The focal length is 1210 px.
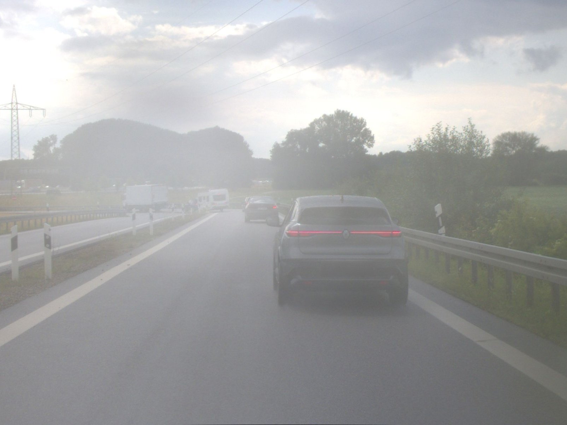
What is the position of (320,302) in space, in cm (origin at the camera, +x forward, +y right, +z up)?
(1513, 46, -112)

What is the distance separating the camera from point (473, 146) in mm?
39908

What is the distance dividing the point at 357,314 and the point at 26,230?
9.49 metres

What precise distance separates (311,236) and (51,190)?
8.78 meters

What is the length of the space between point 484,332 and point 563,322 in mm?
1262

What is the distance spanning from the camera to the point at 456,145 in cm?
3888

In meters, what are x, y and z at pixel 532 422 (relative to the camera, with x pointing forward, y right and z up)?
(8.15, 1.67, -1.40)

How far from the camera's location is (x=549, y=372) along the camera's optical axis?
34.2 feet

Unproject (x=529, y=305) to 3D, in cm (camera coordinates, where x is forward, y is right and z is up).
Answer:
(1650, 334, -125)

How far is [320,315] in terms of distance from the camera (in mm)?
15120

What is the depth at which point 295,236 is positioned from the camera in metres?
15.3

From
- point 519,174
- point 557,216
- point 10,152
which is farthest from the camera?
point 519,174

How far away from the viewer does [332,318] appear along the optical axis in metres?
15.2

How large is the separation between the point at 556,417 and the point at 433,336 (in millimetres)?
6550

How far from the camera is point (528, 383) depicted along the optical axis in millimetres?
9869

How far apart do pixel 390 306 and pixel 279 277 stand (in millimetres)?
1435

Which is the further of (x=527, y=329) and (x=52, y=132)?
(x=52, y=132)

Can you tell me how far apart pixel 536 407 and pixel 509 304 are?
8523 mm

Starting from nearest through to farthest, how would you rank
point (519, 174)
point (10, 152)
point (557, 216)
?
1. point (10, 152)
2. point (557, 216)
3. point (519, 174)

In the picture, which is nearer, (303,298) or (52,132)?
(303,298)

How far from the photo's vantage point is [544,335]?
532 inches

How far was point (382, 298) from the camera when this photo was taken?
15.2 meters
